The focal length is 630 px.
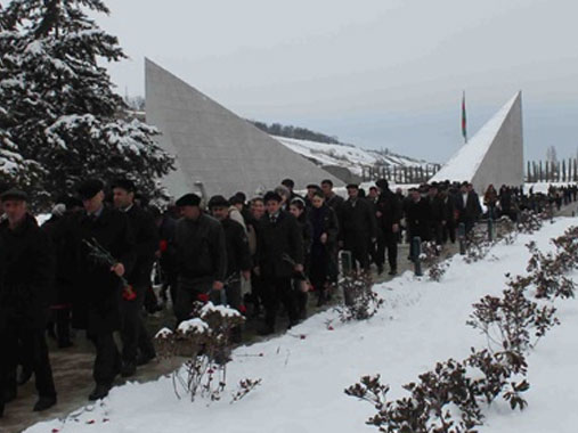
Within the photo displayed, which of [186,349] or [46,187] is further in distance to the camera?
[46,187]

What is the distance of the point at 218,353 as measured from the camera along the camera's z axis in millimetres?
5205

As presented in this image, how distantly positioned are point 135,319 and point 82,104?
8.59 m

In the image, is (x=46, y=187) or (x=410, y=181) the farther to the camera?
(x=410, y=181)

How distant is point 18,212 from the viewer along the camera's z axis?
15.5 feet

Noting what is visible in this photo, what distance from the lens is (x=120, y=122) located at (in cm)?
1268

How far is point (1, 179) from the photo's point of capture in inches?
403

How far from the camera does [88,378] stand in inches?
226

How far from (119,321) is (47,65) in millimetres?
8714

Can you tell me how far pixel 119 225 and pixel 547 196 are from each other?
29619 mm

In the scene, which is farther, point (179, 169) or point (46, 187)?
point (179, 169)

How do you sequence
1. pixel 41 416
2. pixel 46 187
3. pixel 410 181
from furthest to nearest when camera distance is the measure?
pixel 410 181 > pixel 46 187 > pixel 41 416

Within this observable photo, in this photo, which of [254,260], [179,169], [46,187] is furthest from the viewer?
[179,169]

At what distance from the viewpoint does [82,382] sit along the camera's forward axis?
18.5ft

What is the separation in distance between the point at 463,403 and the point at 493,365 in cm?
45

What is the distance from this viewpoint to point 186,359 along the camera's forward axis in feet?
20.4

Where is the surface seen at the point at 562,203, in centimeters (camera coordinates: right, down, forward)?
(1669, -80, 3870)

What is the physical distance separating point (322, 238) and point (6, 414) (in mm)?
4878

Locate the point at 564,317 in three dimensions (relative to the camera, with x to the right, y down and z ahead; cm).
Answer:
(325, 119, 746)

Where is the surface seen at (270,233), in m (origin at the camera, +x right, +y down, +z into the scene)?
(-0.21, 0.19, 7.25)

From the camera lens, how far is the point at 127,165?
1273 centimetres

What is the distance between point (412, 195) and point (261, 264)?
6.36 metres

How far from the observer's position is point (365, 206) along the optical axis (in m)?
9.74
